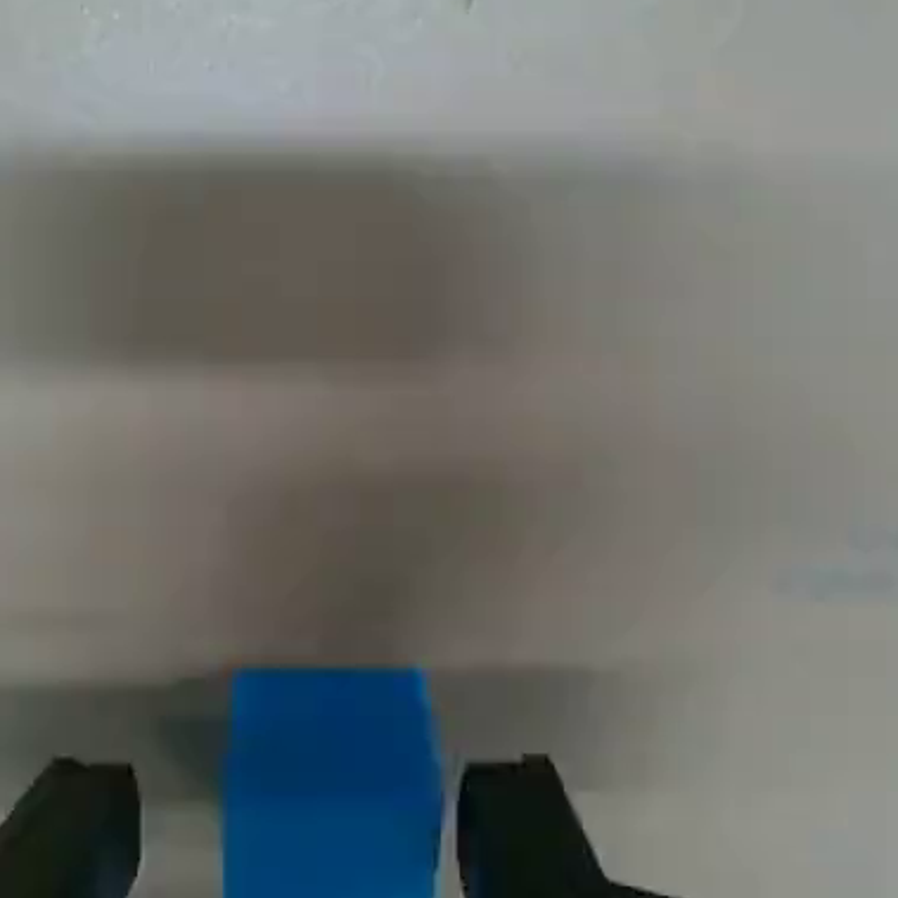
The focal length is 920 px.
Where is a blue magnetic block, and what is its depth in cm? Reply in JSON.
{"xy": [332, 778], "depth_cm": 14.3}
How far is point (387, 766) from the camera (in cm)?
14.6
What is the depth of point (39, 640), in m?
0.166
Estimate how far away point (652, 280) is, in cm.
14.7
